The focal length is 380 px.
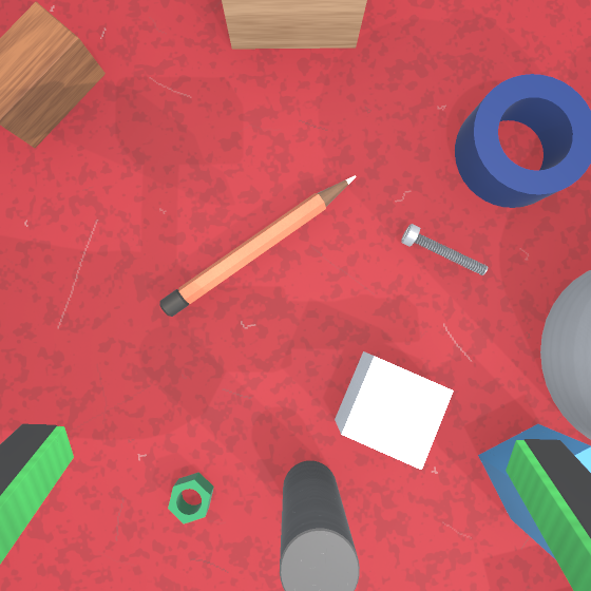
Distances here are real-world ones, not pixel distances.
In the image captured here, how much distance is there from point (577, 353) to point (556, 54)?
0.144m

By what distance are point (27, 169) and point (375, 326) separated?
177mm

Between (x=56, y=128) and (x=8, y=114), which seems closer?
(x=8, y=114)

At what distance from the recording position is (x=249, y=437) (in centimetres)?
17.2

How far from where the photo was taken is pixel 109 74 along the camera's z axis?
182 mm

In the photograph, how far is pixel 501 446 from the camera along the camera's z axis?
6.68 inches

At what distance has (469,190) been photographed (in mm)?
180

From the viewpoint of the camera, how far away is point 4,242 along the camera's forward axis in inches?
6.92

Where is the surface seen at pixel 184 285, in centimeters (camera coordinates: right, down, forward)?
(-4.9, -0.4, 17.0)

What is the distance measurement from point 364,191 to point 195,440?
137 millimetres

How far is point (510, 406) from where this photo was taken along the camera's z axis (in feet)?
0.571

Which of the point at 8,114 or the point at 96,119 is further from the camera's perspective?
the point at 96,119

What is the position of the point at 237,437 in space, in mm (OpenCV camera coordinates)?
(-26, 64, 171)

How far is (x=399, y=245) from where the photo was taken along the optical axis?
17.8 cm

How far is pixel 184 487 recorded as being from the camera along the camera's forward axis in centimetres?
16.2

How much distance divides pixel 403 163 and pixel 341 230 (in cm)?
4.4
